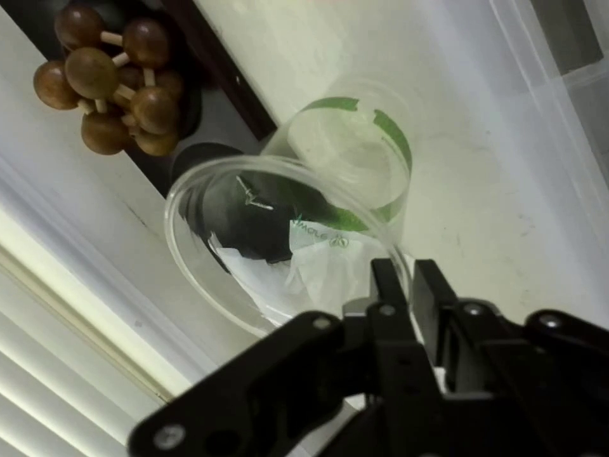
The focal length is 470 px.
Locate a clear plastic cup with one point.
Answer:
(324, 222)

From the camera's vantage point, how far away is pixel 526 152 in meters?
0.226

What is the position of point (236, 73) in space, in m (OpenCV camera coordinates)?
(-0.036, -0.083, 0.251)

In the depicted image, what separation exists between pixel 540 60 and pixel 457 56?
160mm

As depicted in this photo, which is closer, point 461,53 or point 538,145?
point 461,53

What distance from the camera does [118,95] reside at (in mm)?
237

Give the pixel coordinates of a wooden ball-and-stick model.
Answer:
[114,83]

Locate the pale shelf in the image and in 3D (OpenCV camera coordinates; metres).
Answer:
(469, 216), at (0.090, -0.006, 0.249)

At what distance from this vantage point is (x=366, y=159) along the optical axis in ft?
0.797

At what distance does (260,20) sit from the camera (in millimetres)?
228

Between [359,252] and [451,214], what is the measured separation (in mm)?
59

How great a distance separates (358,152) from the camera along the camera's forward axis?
243 mm

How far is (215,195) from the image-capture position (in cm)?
31.2

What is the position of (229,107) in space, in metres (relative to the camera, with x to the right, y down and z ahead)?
(-0.041, -0.066, 0.257)

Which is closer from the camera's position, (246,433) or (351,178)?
(246,433)

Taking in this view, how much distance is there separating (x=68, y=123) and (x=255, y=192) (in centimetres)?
14.9

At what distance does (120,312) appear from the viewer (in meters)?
0.321

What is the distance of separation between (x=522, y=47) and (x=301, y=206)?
17.2 centimetres

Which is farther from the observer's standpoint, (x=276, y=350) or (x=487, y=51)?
(x=487, y=51)

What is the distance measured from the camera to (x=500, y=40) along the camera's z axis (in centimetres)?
25.0
